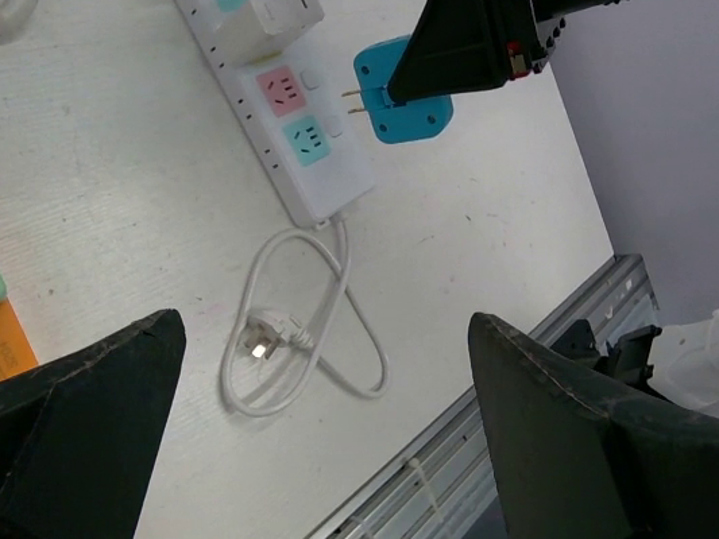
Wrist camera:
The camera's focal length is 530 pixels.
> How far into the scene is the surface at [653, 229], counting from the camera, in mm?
768 millimeters
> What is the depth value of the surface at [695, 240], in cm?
73.7 centimeters
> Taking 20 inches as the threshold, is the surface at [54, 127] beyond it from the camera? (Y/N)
N
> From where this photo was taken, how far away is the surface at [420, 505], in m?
0.481 meters
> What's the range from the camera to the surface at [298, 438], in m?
0.412 meters
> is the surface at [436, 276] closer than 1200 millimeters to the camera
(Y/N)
Y
